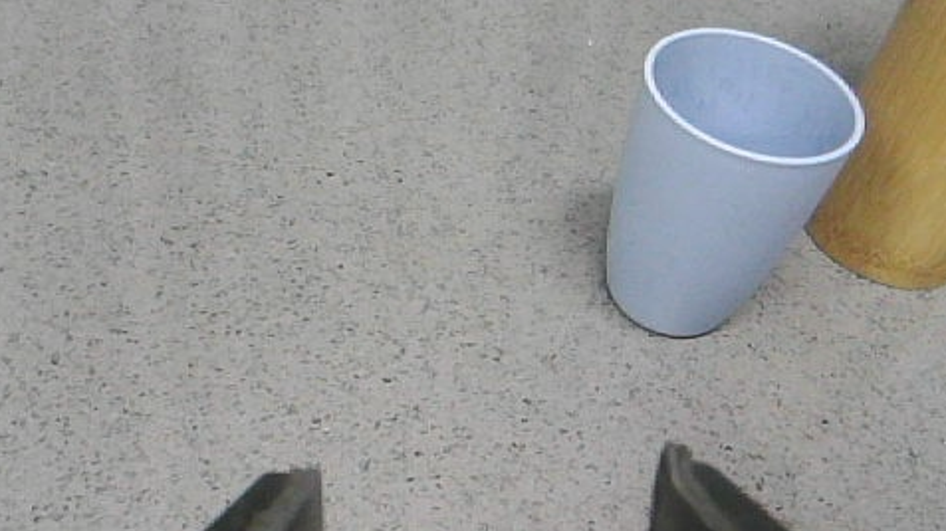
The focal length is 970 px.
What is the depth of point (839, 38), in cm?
59.0
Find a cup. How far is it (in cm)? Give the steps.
Position in the image: (746, 127)
Opposite edges: (694, 333), (768, 39)
Span in pixels = sqrt((768 - 694)^2 + (333 - 39)^2) = 303 px
True span ≈ 11.6 cm
Depth = focal length * true span / span in pixels = 970 * 11.6 / 303 = 37.1 cm
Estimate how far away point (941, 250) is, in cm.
42.4
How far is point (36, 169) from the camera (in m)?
0.410
